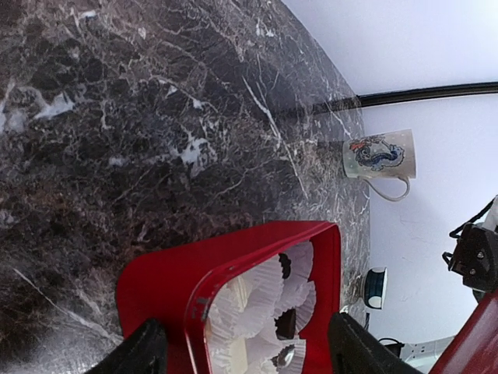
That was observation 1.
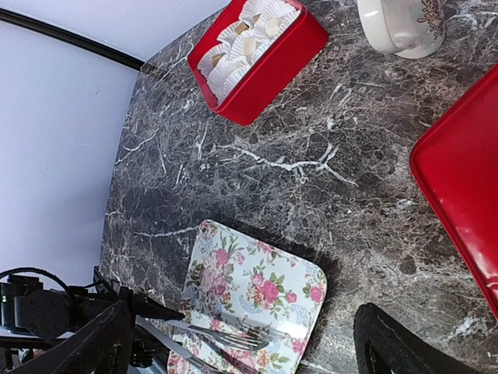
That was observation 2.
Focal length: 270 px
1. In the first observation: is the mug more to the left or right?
right
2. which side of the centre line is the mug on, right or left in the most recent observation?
right
